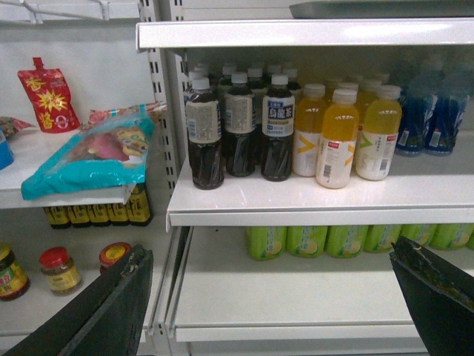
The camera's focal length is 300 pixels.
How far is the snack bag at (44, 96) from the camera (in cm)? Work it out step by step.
True size ≈ 9.2 cm
Endpoints: (32, 102), (68, 87)
Size in pixels = √((68 - 32)² + (102 - 87)²) = 39 px
Distance from the camera = focal length × true size / size in pixels = 300 × 9.2 / 39 = 70.8 cm
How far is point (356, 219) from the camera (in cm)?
54.2
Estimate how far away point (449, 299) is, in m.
0.076
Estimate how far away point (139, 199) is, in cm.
86.0
